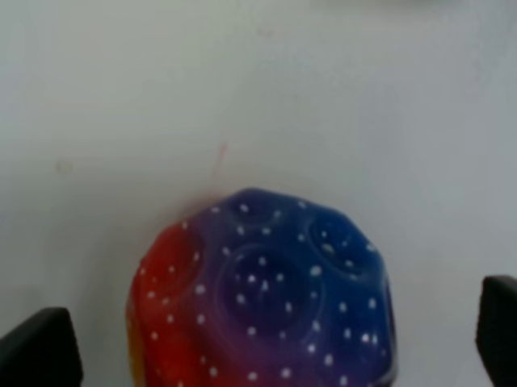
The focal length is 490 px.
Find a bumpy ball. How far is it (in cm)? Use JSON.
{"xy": [261, 292], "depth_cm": 10.1}
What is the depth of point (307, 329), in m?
0.098
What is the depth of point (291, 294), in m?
0.101
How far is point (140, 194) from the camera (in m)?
0.146
